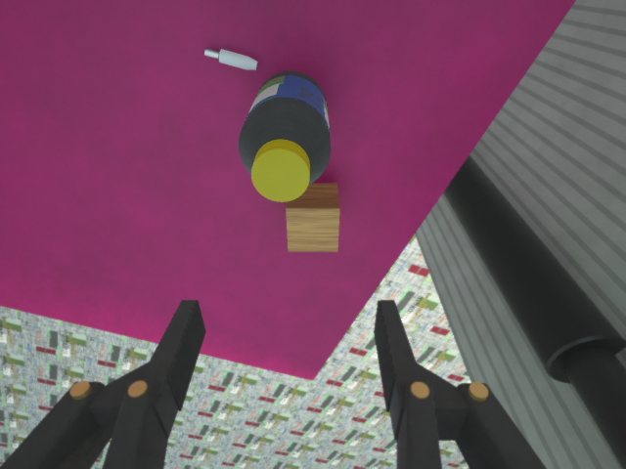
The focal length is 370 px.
Is the bottle less than 20 centimeters away from the gripper tips or not? True or false?
Answer:
true
How far away from the fingertips is the plug? I need it in cm.
Answer:
20.0 centimeters
Please estimate how far the spot at pixel (303, 45) lies ahead of the gripper tips along its pointing axis. I need it in cm.
Answer:
19.5 centimeters
The block — how far ahead of the fingertips along the approach axis? I need it in cm.
Answer:
15.6 centimeters
If the end effector travels 10 centimeters straight along where it's pointed, does it stop short of the spot at pixel (88, 140)? True or false?
Answer:
true
Estimate how much forward motion is left before the fingertips draw even with the spot at pixel (11, 168). I need it in cm.
Answer:
19.5 centimeters
Which way should I jog the tool to line it up with the spot at pixel (11, 168), left or right?
Answer:
left
